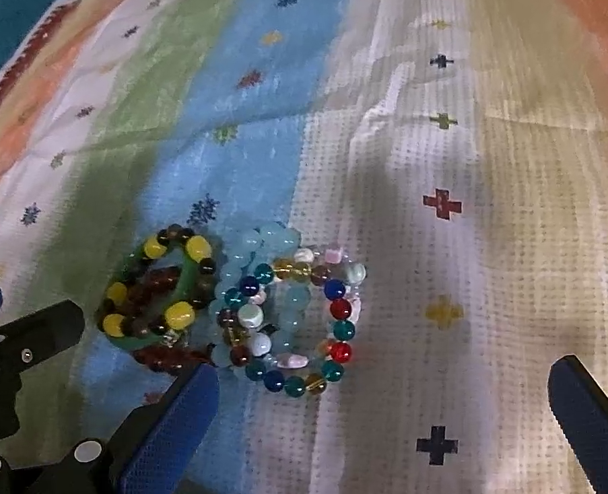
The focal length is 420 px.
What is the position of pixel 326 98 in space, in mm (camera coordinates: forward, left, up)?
(260, -12, 97)

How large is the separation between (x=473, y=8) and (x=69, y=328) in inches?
13.61

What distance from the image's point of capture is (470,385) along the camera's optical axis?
15.7 cm

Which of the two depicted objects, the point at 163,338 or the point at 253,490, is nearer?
the point at 253,490

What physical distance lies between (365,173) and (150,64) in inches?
10.46

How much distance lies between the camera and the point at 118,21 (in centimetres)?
43.5

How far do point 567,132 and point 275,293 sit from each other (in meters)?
0.19

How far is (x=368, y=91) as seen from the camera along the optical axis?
9.93 inches

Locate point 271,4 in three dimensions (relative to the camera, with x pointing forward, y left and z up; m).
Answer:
(0.349, 0.041, 0.230)

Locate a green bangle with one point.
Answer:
[183,283]

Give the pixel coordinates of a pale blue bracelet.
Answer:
[271, 239]

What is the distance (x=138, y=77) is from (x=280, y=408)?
32.6 centimetres

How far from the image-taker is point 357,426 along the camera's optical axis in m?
0.17

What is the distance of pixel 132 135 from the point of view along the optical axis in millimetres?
309

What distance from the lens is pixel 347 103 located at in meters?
0.25

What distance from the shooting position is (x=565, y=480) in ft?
0.41

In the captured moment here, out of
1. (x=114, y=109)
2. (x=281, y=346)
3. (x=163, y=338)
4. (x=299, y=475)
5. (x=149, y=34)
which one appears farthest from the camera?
(x=149, y=34)

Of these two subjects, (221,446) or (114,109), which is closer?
(221,446)

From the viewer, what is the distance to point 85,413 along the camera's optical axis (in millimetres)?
206
